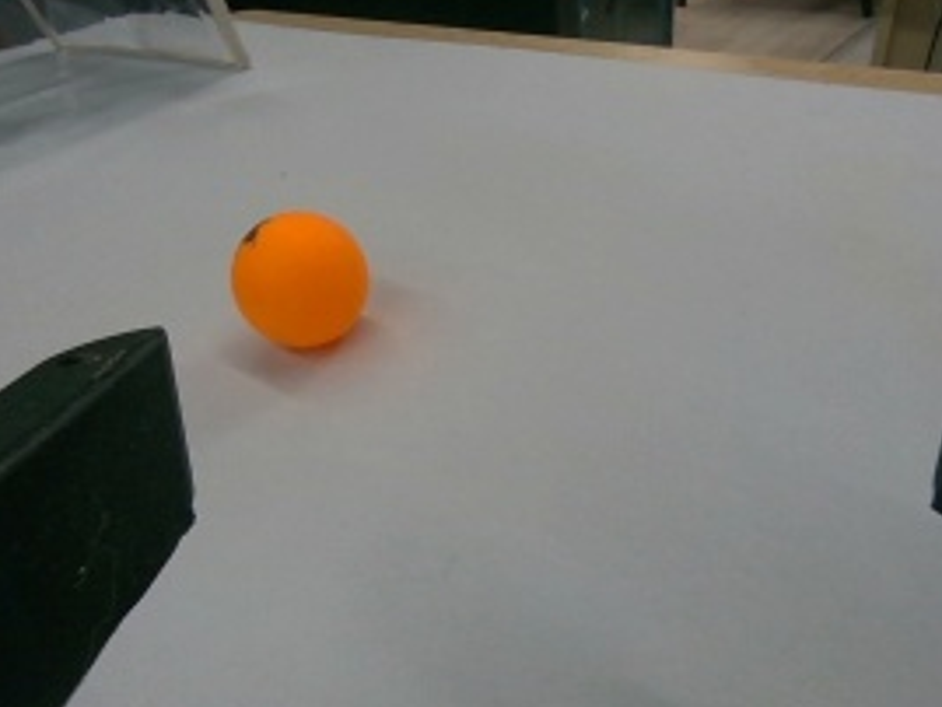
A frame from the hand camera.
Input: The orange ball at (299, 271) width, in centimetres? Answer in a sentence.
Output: A gripper closing on the orange ball at (299, 271) needs an opening of about 4cm.
